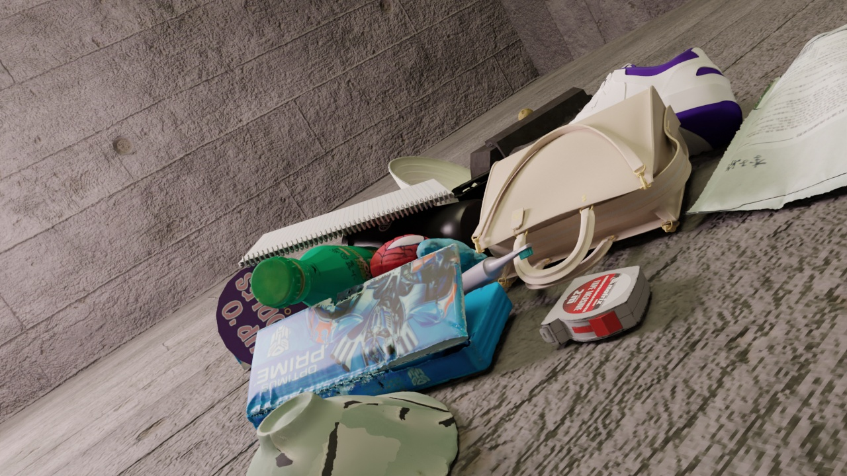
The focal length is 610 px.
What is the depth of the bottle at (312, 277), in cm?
62.0
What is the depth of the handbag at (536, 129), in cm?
91.8
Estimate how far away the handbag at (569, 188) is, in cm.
53.5
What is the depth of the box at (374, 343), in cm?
51.1
